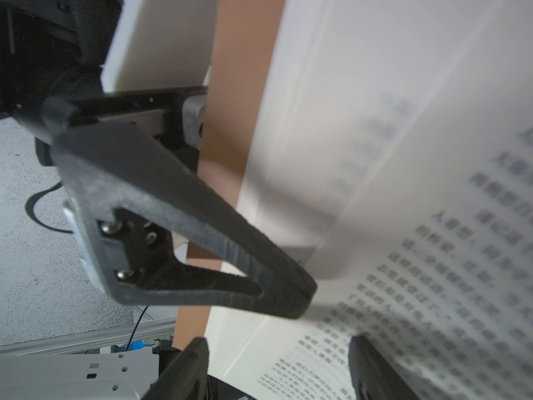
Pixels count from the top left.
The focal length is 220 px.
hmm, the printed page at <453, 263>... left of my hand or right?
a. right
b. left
a
